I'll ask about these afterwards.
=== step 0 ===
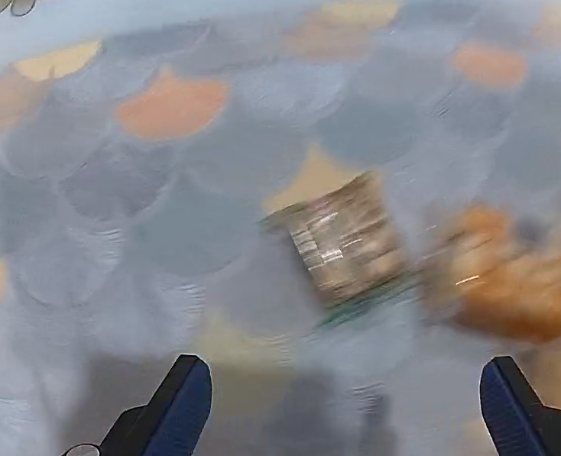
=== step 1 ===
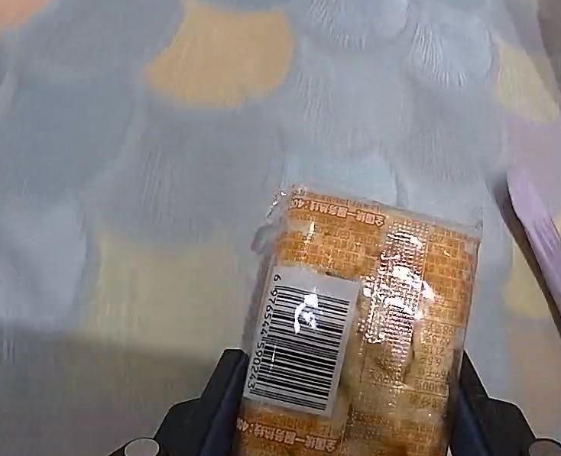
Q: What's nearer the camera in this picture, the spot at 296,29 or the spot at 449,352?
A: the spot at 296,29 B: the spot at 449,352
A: B
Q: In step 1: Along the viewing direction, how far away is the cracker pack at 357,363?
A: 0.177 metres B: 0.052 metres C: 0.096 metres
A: C
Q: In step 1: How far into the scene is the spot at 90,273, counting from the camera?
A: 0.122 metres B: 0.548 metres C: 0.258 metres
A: A
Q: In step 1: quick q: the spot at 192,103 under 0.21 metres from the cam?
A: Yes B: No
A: A
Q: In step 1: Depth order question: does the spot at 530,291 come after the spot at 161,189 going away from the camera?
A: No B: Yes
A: B
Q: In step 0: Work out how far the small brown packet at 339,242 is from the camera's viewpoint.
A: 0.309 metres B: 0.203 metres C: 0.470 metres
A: B
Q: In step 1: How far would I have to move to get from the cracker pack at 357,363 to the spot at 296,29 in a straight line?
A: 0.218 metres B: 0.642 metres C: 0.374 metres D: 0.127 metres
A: D
